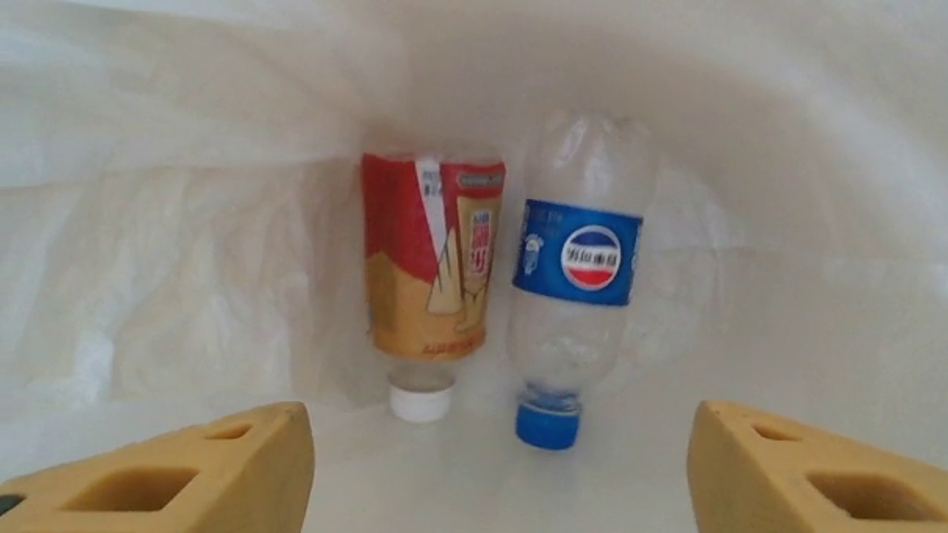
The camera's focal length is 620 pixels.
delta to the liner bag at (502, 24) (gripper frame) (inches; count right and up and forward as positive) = (0.0, 1.2, 6.7)
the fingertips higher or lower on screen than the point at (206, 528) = higher
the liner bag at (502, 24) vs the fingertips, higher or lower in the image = higher
